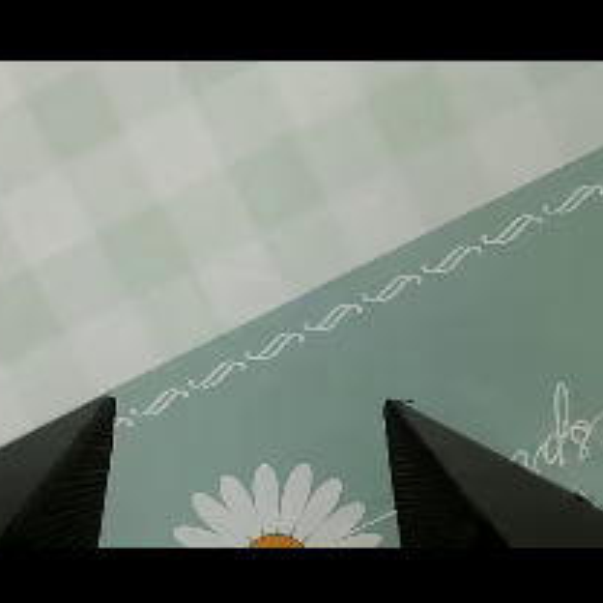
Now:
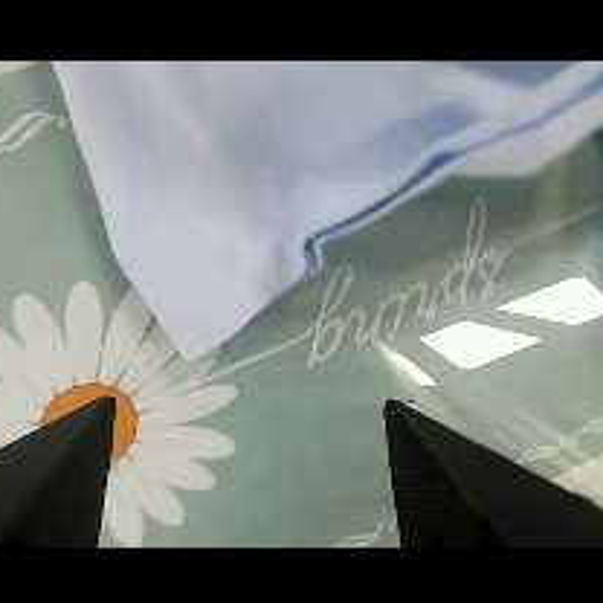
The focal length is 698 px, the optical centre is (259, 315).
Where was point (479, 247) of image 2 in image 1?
[568, 419]
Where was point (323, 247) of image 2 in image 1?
hidden
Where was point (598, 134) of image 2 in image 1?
out of view
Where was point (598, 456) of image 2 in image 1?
out of view
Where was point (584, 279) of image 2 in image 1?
out of view
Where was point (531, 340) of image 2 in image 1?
out of view
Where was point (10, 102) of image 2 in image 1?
[213, 354]
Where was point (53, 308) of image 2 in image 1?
[246, 483]
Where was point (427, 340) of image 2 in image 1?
hidden
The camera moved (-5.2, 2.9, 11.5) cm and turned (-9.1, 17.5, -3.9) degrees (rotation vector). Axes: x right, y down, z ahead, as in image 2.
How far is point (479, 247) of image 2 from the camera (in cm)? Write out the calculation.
Same point in image 1: (568, 419)
Lens distortion: small
With the camera's turn undone = (568, 419) rotated by (9.1, -17.5, 3.9) degrees = (331, 315)
Shift in x = 331 - 479 = -148 px
Pixels from centre = 331 - 259 = 72 px
Depth = (focal length · move right - pixels from centre · move ahead) / shift = (698 · (-5.2) - 72 · 11.5) / (-148) = (-3629.6 - 828) / (-148) = -4457.6 / (-148) = 30.1 cm
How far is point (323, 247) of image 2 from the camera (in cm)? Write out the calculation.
Same point in image 1: hidden, so can't triangulate
Estimated depth ≈ 28.3 cm
